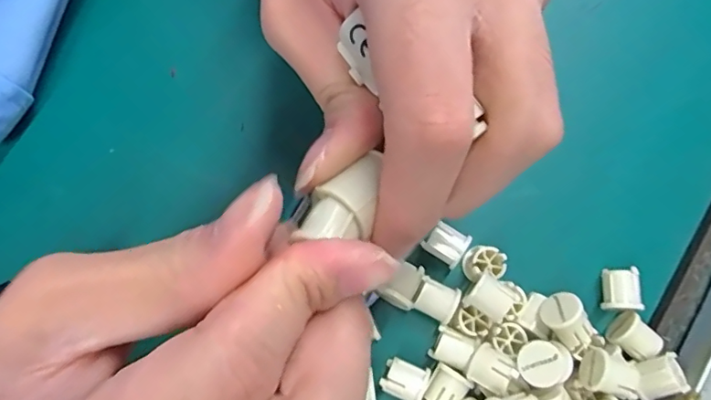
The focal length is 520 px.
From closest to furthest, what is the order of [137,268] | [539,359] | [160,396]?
[160,396] → [137,268] → [539,359]

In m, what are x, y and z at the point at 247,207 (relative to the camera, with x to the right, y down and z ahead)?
(-0.022, 0.002, 0.107)

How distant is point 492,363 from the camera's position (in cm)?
19.9

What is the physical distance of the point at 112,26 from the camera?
244 millimetres

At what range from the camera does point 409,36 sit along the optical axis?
0.106m

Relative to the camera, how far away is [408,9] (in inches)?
4.16

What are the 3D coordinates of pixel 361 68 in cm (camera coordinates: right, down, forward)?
(0.2, -3.3, 13.3)

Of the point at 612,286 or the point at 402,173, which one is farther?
the point at 612,286

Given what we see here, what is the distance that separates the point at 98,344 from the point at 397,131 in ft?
0.260

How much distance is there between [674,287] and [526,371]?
8.7 centimetres

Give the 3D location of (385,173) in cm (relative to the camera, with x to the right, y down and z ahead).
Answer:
(0.7, -0.6, 12.3)

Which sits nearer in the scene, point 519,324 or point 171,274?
point 171,274

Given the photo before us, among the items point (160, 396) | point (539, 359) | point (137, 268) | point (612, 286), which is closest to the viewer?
point (160, 396)

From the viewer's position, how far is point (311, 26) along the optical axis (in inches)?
5.57

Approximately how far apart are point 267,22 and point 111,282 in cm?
8.2

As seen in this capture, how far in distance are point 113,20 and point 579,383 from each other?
0.257 metres

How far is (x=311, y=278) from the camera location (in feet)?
0.369

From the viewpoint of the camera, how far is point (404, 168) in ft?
0.387

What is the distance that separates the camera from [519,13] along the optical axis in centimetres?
11.7

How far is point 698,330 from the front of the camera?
212mm

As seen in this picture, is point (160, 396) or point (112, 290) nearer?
point (160, 396)

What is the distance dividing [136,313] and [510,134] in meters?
0.094
